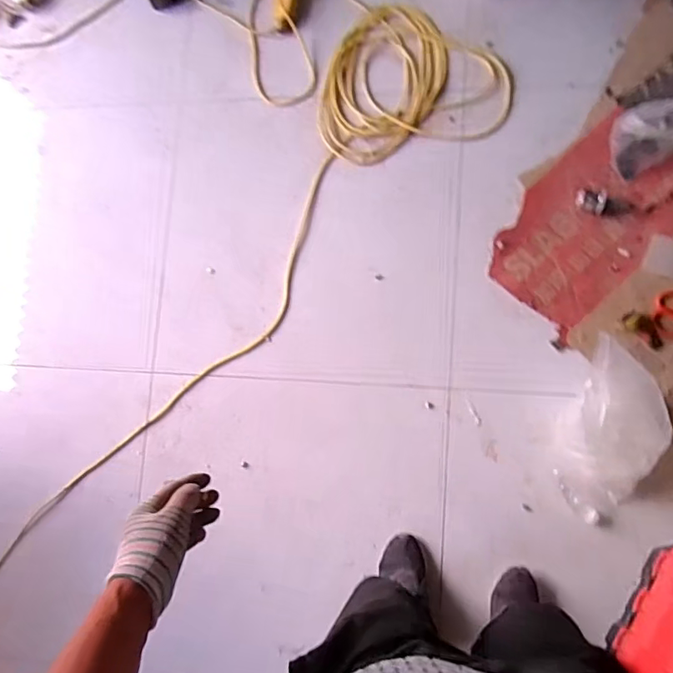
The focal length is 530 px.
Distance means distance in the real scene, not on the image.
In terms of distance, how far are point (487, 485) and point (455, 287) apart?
1.600ft

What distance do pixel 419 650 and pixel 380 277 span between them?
3.260 feet

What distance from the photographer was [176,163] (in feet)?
4.87

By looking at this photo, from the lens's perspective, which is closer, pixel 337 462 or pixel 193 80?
pixel 337 462

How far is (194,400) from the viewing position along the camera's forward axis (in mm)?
1357

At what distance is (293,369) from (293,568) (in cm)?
49.4

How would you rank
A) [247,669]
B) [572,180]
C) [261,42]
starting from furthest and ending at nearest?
1. [261,42]
2. [572,180]
3. [247,669]

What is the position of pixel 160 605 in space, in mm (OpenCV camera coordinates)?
(-162, 249, 455)

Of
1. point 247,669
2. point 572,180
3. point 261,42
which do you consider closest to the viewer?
point 247,669

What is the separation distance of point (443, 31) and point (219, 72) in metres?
0.61

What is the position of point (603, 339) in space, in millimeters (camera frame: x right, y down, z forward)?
(545, 12, 1124)

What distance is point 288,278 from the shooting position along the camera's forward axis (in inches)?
54.70

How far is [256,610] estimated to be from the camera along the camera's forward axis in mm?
1194

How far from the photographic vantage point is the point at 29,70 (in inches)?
62.96

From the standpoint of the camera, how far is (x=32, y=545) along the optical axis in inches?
51.48

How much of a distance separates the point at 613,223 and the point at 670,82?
1.254 feet

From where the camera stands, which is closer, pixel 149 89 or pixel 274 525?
pixel 274 525

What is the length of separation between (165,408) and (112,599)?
0.98m

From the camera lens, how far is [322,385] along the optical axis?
133.8 cm

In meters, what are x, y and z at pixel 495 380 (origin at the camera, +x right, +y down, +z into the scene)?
(0.382, 0.113, 1.298)

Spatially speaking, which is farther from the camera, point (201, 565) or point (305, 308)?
point (305, 308)

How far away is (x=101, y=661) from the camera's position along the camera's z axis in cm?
37.5

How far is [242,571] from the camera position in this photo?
47.81 inches
